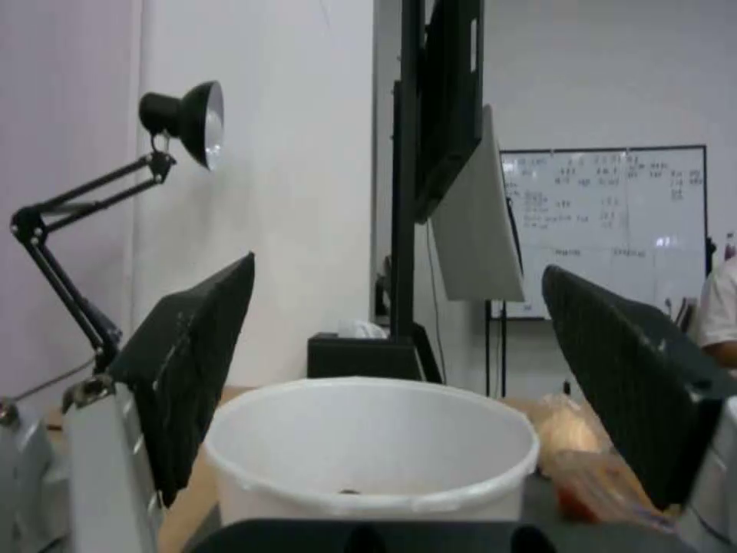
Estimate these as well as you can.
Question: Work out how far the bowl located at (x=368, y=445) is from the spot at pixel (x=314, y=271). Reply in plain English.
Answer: Just about 48.9 cm.

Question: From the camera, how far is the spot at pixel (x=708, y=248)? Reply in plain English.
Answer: Roughly 269.6 cm.

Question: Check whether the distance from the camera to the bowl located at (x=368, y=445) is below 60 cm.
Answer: yes

